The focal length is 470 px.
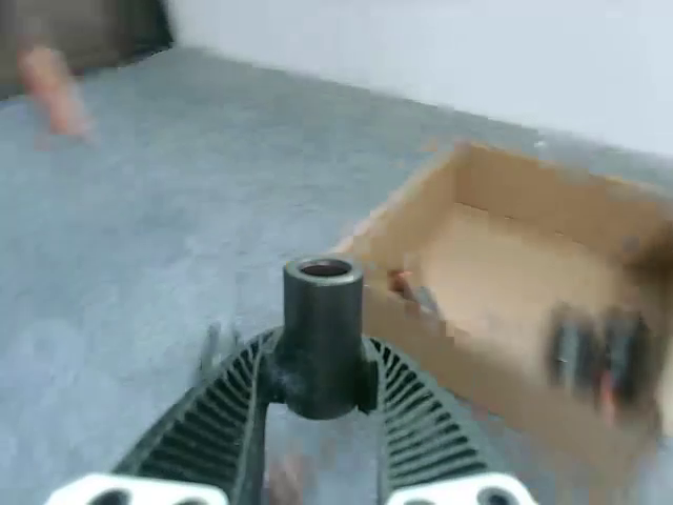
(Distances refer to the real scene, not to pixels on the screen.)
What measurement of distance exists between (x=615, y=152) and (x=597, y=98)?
4.8 centimetres

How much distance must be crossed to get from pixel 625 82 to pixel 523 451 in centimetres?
31.9

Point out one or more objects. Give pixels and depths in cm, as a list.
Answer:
- sleeve (322,315): 10.3 cm

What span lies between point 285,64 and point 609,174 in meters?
0.401

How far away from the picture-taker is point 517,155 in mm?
309

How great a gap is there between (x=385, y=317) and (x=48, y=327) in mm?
207

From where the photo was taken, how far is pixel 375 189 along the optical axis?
387 mm

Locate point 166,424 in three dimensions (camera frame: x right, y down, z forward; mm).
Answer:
(-33, 31, 86)

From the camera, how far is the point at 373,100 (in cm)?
52.1

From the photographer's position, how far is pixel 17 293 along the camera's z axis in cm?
31.0

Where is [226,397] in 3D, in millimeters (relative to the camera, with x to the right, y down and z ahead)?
(-25, 29, 96)

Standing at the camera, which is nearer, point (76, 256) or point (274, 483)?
point (274, 483)

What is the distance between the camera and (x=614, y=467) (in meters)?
0.188

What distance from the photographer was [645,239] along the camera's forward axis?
287 millimetres

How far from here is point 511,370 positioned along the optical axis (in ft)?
0.637

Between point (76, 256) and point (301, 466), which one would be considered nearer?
point (301, 466)

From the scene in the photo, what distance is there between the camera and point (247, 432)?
0.088 m

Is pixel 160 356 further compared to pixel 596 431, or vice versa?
pixel 160 356
